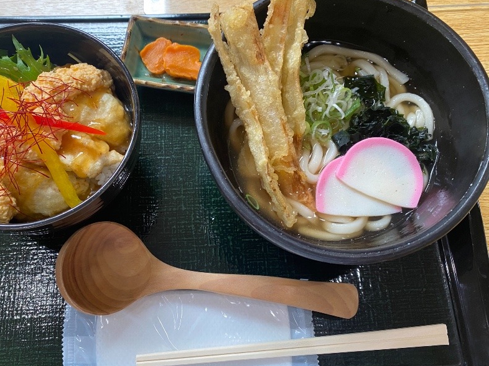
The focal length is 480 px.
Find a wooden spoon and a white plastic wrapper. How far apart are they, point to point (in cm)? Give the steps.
Wooden spoon: at (140, 274), depth ≈ 32.1 cm
White plastic wrapper: at (180, 333), depth ≈ 31.8 cm
Gap in the image plane ≈ 4.7 cm
Depth gap = 32.1 − 31.8 = 0.3 cm
Total distance = √(gap in the image plane² + depth gap²) = √(4.7² + 0.3²) = 4.7 cm
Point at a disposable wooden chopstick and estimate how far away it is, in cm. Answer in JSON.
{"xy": [305, 347], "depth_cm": 30.7}
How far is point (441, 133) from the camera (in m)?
0.336
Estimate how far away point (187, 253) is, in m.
0.343
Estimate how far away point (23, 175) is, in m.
0.307
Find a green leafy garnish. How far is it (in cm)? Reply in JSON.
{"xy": [382, 122], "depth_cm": 33.7}
